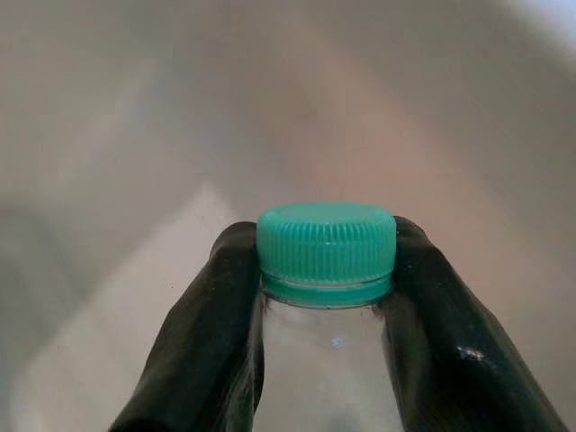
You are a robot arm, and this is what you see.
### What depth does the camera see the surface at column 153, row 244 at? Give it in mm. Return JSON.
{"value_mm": 196}

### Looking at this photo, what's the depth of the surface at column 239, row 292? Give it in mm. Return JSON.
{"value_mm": 63}

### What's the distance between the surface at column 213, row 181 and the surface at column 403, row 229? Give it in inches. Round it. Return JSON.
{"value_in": 5}

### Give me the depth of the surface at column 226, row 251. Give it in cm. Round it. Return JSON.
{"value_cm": 7}

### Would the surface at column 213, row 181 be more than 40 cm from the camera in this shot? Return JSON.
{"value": false}

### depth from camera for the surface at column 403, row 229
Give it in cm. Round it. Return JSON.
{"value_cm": 8}

